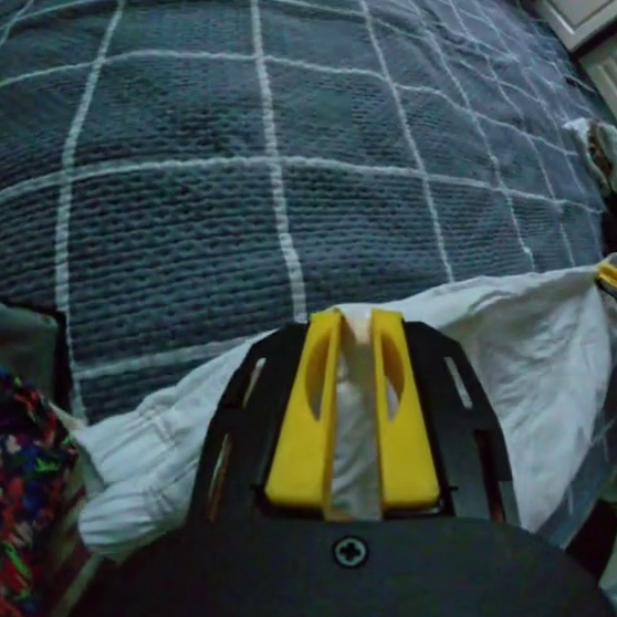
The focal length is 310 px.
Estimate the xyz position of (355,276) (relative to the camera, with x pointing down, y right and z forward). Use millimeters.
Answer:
(-35, 51, 337)

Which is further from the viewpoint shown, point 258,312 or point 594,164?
point 594,164

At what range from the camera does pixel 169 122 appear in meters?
0.300

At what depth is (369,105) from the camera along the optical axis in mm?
404

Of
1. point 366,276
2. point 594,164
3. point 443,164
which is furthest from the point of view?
point 594,164

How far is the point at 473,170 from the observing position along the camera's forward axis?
18.38 inches

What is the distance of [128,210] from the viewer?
10.74 inches

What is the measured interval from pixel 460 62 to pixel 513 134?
0.226 metres

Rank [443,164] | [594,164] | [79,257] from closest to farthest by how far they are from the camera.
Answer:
[79,257]
[443,164]
[594,164]

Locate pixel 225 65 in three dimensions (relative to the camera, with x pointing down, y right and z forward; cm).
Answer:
(-31.8, -12.1, 33.7)

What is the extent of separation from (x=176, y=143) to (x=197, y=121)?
39 mm

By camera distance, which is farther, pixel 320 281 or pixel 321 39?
pixel 321 39

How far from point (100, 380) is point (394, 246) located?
34.4 cm

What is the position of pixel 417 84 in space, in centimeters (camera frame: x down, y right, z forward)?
(-41.4, 18.6, 46.5)

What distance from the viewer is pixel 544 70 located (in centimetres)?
78.7

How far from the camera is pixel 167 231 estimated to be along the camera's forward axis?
0.921 feet

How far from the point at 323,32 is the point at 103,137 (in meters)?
0.396

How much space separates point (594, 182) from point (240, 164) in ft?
3.539

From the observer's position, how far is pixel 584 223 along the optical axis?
60.6 centimetres

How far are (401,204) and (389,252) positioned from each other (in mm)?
79

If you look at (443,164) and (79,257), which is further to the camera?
(443,164)

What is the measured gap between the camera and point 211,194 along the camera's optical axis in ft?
0.983

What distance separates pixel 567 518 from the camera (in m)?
0.399
